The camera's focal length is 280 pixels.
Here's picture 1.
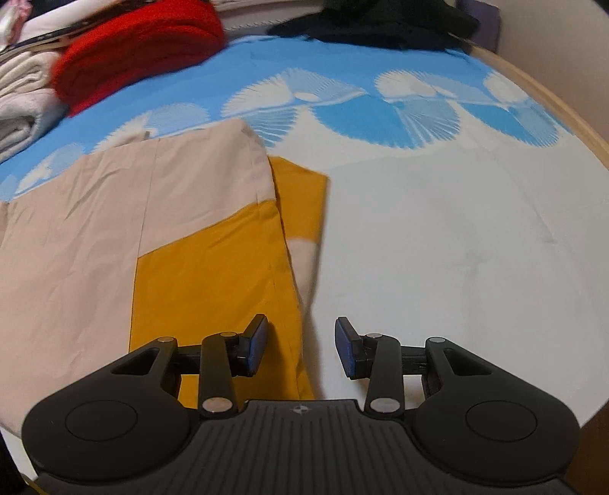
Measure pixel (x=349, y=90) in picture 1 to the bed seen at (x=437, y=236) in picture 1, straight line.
approx. 34.0 cm
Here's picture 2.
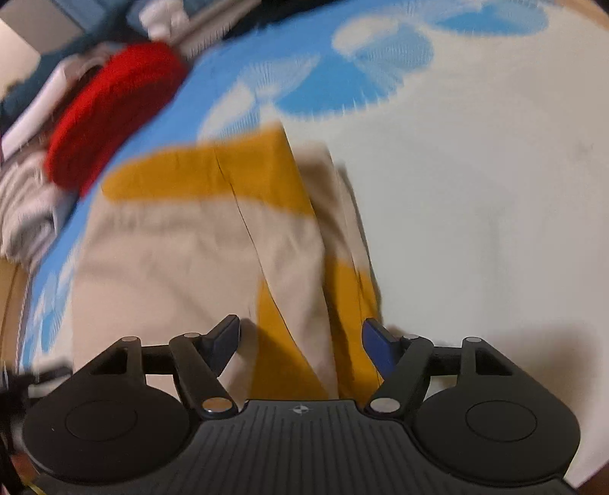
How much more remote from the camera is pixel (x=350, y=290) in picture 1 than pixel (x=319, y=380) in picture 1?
approx. 4.6 cm
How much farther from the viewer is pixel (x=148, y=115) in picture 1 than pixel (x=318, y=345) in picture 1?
approx. 27.8 cm
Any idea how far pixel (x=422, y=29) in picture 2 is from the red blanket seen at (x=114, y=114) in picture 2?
approx. 80.9 cm
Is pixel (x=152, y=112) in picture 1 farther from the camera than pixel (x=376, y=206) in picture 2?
yep
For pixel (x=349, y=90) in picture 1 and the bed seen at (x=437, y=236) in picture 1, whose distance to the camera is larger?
pixel (x=349, y=90) in picture 1
